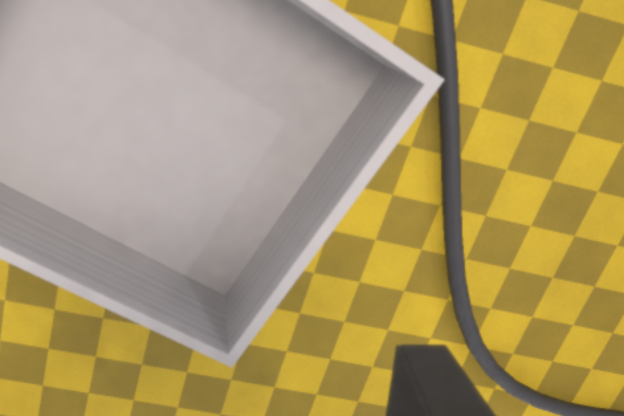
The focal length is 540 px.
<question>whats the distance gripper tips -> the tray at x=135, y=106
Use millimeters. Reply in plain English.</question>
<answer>The Euclidean distance from the gripper fingertips to the tray at x=135, y=106 is 99 millimeters.</answer>
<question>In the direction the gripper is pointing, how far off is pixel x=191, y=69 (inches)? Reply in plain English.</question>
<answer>Measured along the approach axis, the fingertips are short of pixel x=191, y=69 by 3.5 inches.</answer>
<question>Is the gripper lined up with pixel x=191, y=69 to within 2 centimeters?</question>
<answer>Nope</answer>
